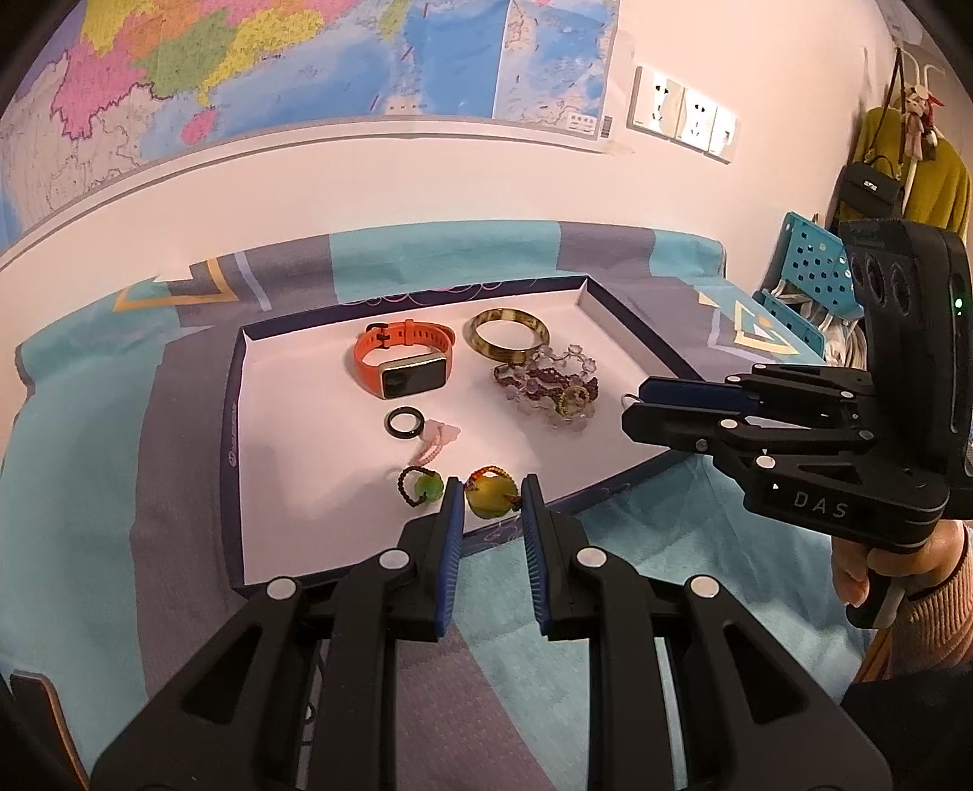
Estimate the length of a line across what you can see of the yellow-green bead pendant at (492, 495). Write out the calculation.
True size ≈ 1.9 cm
Edges: (482, 467), (500, 517)
Apparent size = √((500 - 482)² + (517 - 467)²) = 53 px
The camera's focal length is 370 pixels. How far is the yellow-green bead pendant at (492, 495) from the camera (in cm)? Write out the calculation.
Distance from the camera = focal length × true size / apparent size = 370 × 1.9 / 53 = 13.3 cm
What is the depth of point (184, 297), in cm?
26.0
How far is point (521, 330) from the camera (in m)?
0.304
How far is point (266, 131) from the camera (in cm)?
22.0
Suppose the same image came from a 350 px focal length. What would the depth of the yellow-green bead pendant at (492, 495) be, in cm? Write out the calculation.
Distance from the camera = focal length × true size / apparent size = 350 × 1.9 / 53 = 12.5 cm
